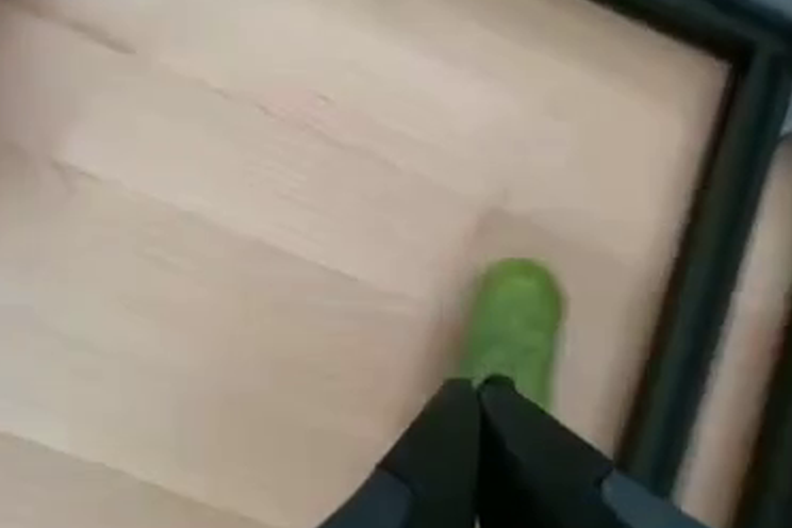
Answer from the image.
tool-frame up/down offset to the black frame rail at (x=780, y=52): 5.1 centimeters up
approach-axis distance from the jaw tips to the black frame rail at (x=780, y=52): 20.3 centimeters
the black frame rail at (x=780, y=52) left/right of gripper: Right
